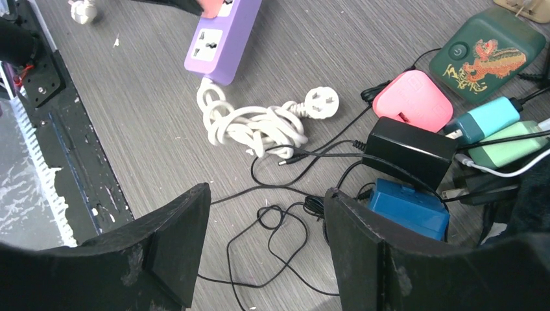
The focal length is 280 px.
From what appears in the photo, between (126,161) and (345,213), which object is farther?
(126,161)

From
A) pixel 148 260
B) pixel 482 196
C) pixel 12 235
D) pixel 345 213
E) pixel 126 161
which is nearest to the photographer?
pixel 148 260

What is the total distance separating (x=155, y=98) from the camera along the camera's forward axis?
393mm

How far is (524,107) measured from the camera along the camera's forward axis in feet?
0.87

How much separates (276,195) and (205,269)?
0.13m

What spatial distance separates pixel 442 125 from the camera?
27.1 centimetres

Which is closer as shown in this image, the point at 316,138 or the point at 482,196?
the point at 482,196

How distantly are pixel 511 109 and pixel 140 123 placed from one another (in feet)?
1.38

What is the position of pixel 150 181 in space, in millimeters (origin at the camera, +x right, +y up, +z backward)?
(-166, -31, -383)

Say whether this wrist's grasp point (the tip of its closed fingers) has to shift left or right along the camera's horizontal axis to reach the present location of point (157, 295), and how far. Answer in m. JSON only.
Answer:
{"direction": "left", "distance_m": 0.031}

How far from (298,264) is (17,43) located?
532 millimetres

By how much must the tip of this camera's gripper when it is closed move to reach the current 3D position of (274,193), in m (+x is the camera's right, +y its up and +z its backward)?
(0.007, -0.022, -0.181)

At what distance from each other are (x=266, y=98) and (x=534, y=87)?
0.27m

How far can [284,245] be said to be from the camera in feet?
1.06

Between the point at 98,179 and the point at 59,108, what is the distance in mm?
144

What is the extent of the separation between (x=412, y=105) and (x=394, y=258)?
0.24 m

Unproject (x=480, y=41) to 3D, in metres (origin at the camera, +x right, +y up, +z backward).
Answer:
(0.166, 0.094, -0.220)

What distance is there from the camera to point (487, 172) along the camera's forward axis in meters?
0.24

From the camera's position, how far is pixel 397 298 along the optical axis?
0.07 m

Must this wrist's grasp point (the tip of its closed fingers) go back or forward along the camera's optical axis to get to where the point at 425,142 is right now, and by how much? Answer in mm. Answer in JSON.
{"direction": "forward", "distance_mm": 87}

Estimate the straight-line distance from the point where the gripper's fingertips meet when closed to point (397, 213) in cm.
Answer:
13.9

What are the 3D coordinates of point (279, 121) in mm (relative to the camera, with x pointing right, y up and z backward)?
(8, 39, -294)

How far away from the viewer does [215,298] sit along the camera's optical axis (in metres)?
0.34

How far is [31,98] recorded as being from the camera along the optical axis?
456mm

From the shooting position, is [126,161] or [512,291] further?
[126,161]

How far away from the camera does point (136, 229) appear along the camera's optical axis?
3.43 inches

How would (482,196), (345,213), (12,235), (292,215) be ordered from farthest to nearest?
(12,235), (292,215), (482,196), (345,213)
